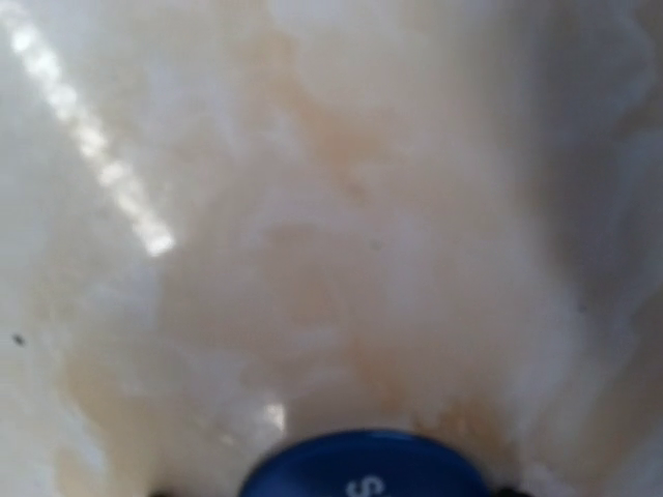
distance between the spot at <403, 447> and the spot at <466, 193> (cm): 4.4
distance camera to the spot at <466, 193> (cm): 7.1
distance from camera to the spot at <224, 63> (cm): 6.5
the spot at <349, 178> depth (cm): 7.1
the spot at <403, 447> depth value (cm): 8.5
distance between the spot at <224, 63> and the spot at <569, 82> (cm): 4.6
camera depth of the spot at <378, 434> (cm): 8.5
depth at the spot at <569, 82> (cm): 6.6
